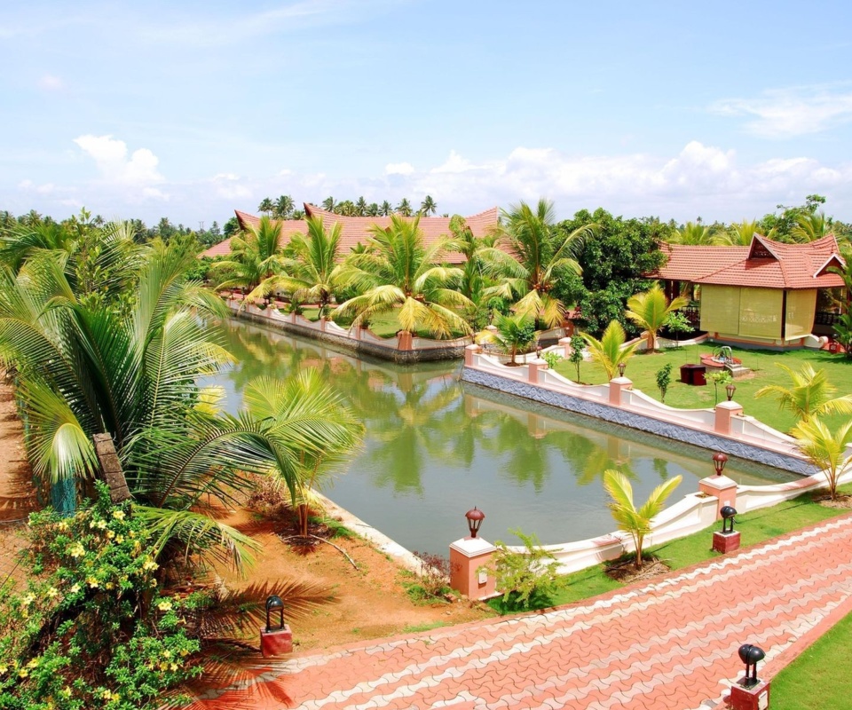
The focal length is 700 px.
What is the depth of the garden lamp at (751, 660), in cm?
444.5
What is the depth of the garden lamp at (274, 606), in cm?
538.3
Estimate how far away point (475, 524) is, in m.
6.738
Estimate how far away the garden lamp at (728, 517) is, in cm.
777.1
